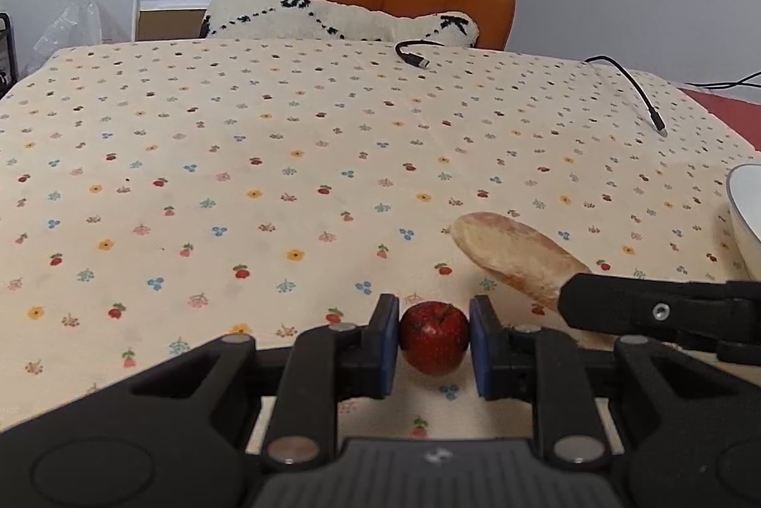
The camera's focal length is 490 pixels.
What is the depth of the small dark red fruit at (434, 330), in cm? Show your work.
Physical span ≈ 2.1 cm
Endpoints: (434, 301), (434, 375)
Span in the image = 375 - 301 = 74 px
Depth = focal length · physical span / span in the image = 490 · 2.1 / 74 = 13.9 cm
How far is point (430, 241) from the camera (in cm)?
23.6
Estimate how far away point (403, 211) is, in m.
0.251
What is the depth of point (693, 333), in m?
0.099
